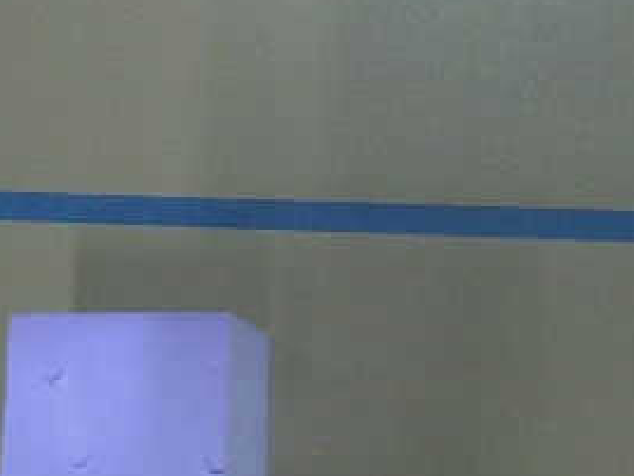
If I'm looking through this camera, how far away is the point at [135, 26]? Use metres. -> 0.379 metres.
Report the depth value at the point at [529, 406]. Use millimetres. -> 339 millimetres.
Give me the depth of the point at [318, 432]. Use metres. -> 0.346 metres.
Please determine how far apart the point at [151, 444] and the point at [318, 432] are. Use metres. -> 0.071 metres.
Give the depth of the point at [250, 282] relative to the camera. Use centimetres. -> 35.8 centimetres.
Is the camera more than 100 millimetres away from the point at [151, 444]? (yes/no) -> Yes.
